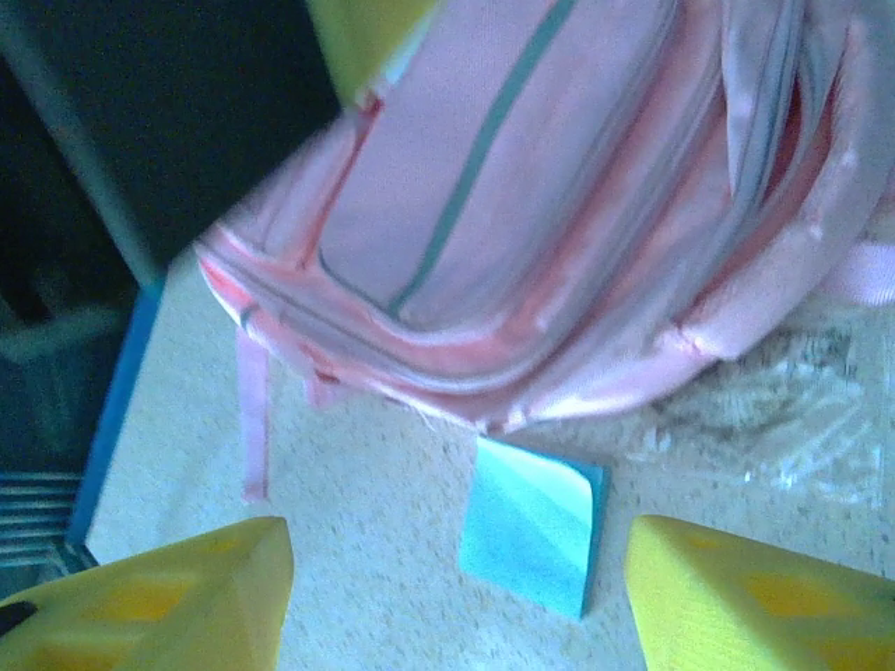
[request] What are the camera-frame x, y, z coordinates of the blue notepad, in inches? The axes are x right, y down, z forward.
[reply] [1.7, 3.9, 11.6]
